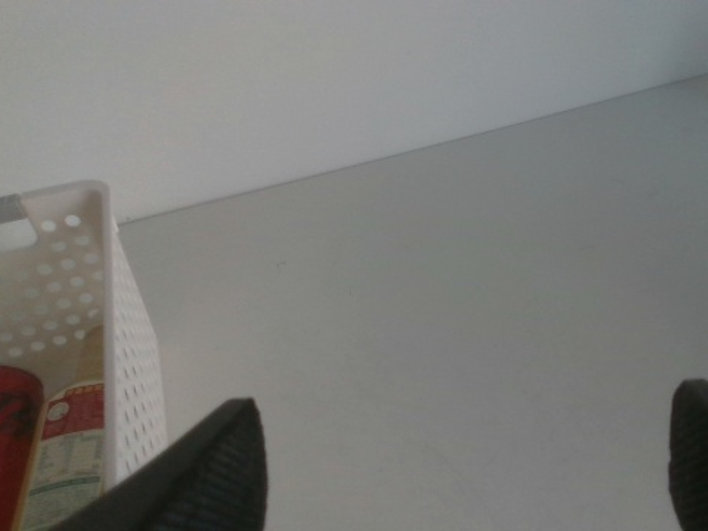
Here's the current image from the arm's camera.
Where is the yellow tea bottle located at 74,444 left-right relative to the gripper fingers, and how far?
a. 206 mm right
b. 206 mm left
b
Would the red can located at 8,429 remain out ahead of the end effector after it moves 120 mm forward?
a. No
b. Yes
b
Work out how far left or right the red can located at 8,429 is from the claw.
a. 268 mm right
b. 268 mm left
b
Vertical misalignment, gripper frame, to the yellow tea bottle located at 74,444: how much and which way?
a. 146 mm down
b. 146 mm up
a
